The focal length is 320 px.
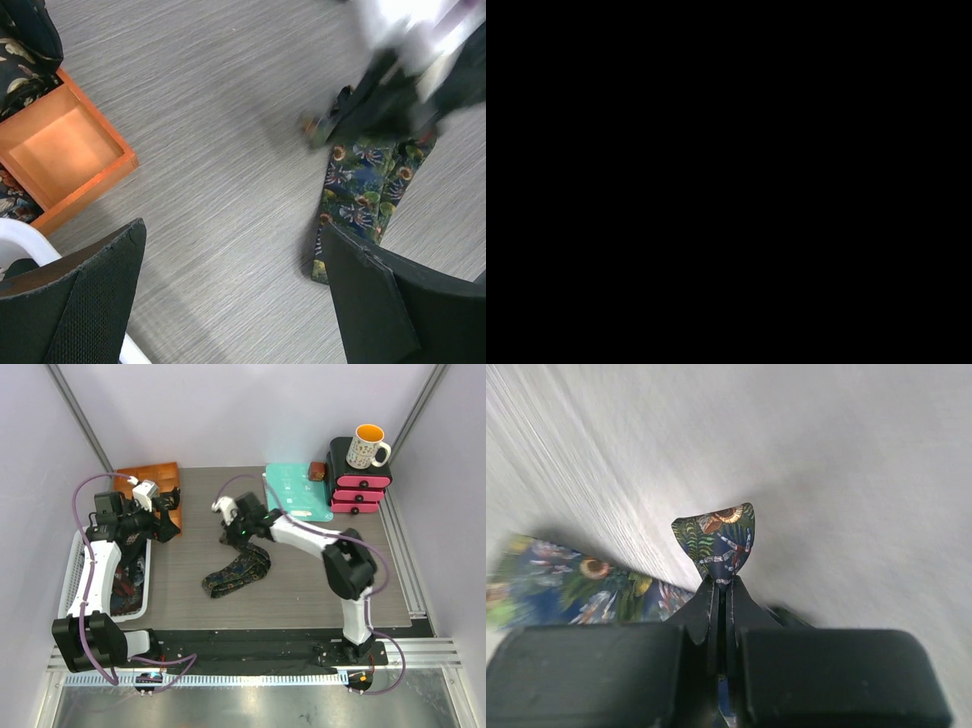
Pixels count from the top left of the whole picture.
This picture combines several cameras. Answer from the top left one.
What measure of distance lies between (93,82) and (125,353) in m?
0.272

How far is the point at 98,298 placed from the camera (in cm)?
9.8

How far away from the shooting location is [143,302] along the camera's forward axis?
0.319 m

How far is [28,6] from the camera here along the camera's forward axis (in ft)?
0.797

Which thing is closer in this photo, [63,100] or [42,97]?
[42,97]

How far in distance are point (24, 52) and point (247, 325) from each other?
330mm

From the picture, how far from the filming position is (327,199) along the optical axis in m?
0.376

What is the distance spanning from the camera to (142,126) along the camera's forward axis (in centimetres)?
35.0

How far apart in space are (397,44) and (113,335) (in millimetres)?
237

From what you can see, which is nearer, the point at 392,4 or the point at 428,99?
the point at 392,4

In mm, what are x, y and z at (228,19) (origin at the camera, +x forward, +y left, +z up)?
(398, 17, 200)

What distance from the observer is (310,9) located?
0.429 meters

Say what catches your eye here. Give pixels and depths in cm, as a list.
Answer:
- dark floral-print necktie (362, 189): 38.2 cm
- orange wooden tray (62, 148): 32.3 cm

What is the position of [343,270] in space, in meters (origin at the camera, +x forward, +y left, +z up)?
(0.120, -0.038, -0.033)

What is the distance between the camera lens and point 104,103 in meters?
0.345

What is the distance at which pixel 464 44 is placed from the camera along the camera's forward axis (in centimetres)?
21.4

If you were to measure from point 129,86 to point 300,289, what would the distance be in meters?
0.294
